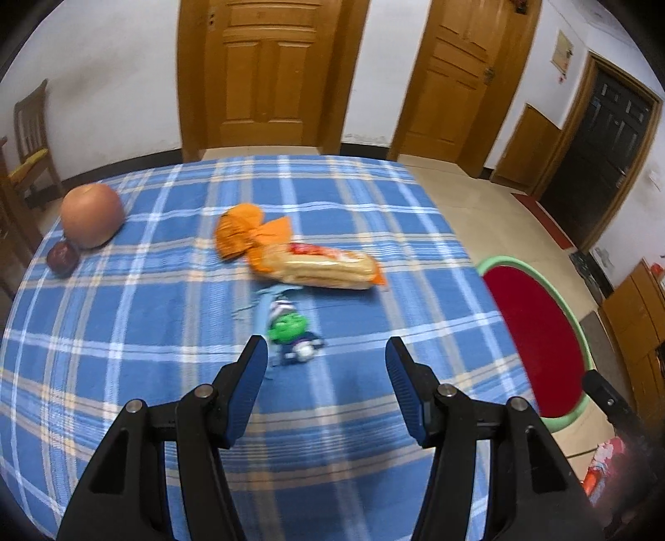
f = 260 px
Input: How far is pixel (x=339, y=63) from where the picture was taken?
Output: About 105.9 cm
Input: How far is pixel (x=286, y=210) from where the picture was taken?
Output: About 24.9 cm
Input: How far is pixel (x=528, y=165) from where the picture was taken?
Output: About 180.6 cm
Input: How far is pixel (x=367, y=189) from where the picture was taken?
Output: About 29.5 cm
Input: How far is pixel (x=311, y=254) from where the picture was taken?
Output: About 17.5 cm
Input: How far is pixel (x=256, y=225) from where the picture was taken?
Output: About 20.7 cm
